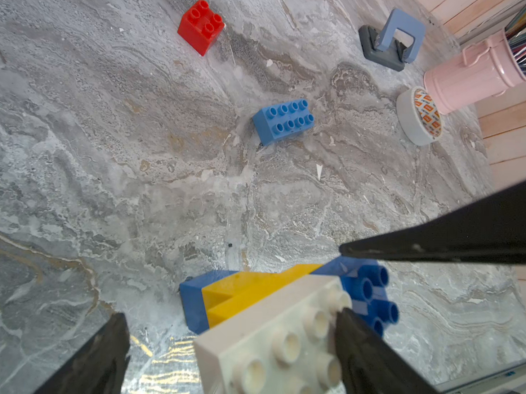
Edge to edge, the light blue brick @ (x=284, y=121) spans 1.3 inches.
The distance of the light blue brick @ (x=284, y=121) from the red brick @ (x=200, y=26) is about 4.5 inches.
